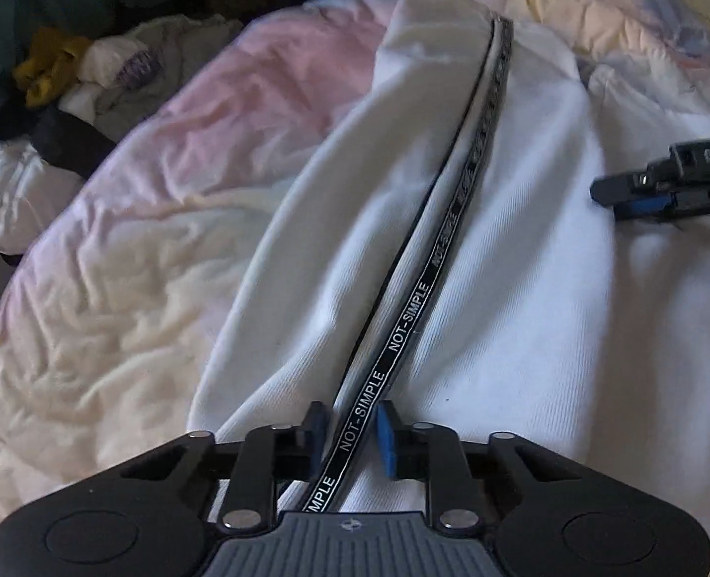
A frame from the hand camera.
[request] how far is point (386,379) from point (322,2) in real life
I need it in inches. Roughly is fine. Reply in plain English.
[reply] In the real scene, point (322,2) and point (386,379) are separated by 22 in, point to point.
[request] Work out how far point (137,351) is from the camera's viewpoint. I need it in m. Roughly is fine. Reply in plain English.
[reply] From the viewpoint of this photo, point (137,351) is 0.20 m away.
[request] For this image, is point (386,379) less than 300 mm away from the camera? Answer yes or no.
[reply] Yes.
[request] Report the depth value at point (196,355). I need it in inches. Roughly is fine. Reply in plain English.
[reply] Point (196,355) is at a depth of 8 in.
